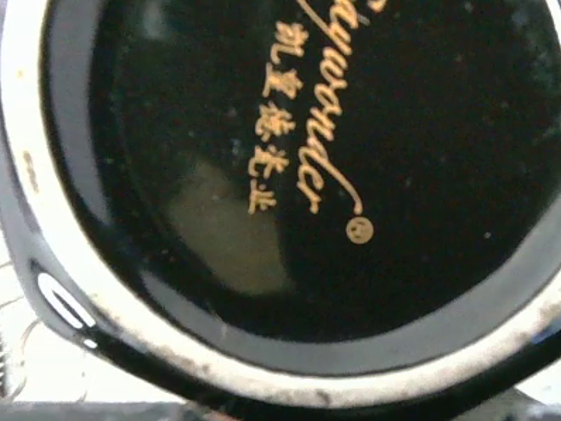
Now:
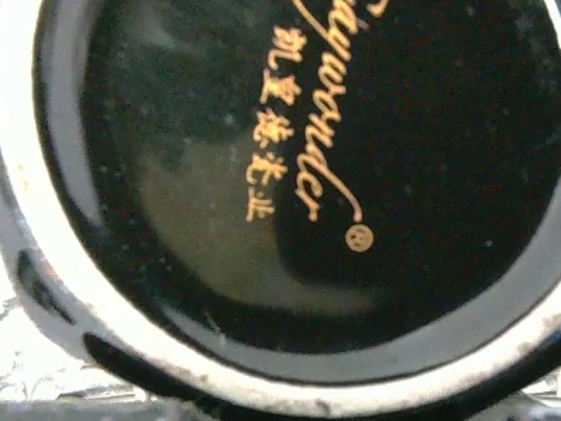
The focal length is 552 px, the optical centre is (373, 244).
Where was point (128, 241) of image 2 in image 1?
moved
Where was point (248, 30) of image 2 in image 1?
moved
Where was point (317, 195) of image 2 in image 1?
moved
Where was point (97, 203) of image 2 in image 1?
moved
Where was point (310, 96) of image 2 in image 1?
moved
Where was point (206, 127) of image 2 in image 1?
moved
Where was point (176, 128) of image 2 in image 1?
moved
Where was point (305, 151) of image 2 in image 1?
moved
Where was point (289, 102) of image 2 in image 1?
moved
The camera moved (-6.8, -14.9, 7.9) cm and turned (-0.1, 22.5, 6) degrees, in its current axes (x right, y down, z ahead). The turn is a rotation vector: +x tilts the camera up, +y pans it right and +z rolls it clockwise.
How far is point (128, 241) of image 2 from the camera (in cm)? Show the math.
Match in image 1: it moved, so can't triangulate
Depth by eye ≈ 6.7 cm
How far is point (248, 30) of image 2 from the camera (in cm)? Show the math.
Match in image 1: it moved, so can't triangulate
Depth by eye ≈ 6.2 cm
